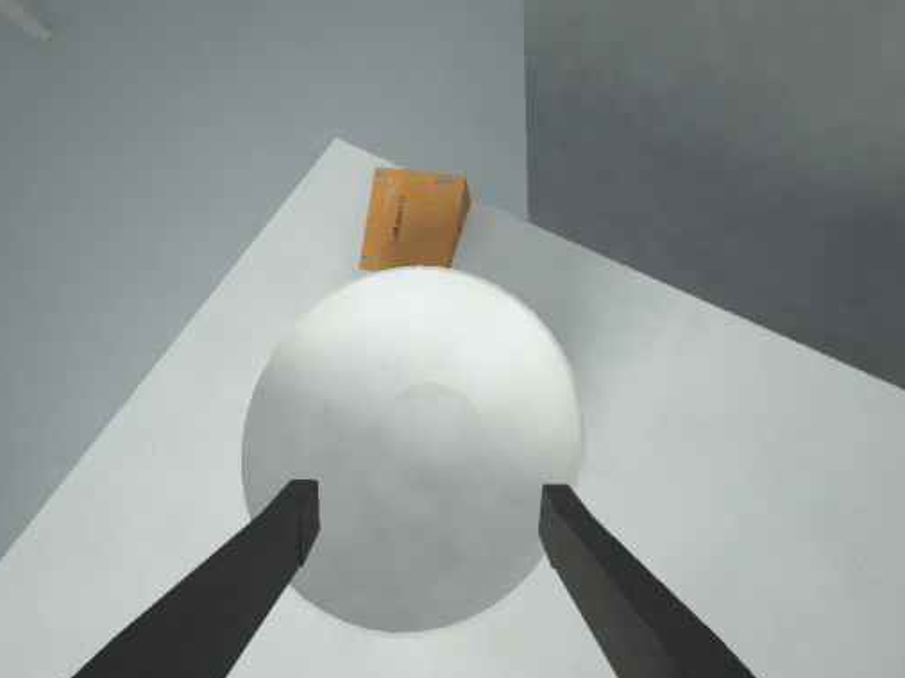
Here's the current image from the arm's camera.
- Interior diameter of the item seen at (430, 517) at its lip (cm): 18.2
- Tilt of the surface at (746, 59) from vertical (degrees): 0
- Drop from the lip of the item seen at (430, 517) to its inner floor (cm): 6.0
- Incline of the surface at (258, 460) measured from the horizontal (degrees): 80
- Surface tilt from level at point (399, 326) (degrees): 40
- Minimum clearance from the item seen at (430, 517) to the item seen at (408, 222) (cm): 4.1
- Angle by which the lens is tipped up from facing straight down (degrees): 22
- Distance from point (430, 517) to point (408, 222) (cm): 21.0
